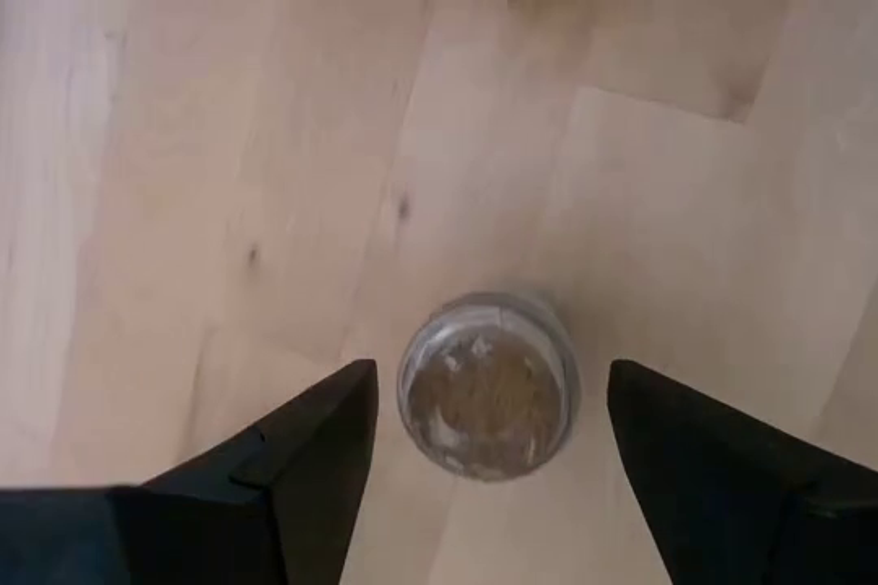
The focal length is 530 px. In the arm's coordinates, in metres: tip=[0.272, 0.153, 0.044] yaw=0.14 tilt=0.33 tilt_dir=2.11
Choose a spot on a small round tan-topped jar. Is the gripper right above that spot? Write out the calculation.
Small round tan-topped jar: pixel (488, 385)
Where the gripper would land: (495, 386)
Gap right in the picture ≈ -0.001 m
Gap up in the picture ≈ 0.000 m
Picture right, in the arm's axes = (cos(yaw), sin(yaw)) = (cos(0.14), sin(0.14)) = (0.990, 0.140)
Picture up, in the arm's axes = (-sin(yaw), cos(yaw)) = (-0.140, 0.990)
Move = gap right × picture right + gap up × picture up = -0.001 × (0.990, 0.140) + 0.000 × (-0.140, 0.990) = (-0.001, 0.000) m
Goal = tip + move = (0.272, 0.153) + (-0.001, 0.000) = (0.271, 0.153) m
Length of the move = √((-0.001)² + 0.000²) = 0.001 m
Lined up (within 0.02 m)? 0.001 < 0.02, so yes
